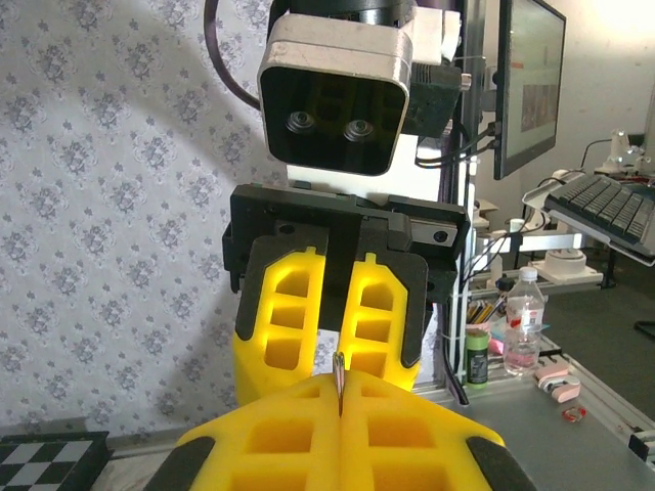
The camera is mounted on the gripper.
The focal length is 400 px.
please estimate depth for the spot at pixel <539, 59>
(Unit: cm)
59.6
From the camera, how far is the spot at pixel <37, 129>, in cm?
58.0
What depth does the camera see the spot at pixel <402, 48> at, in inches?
4.5
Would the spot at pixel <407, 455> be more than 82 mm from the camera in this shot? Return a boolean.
false
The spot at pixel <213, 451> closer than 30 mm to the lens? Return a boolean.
false
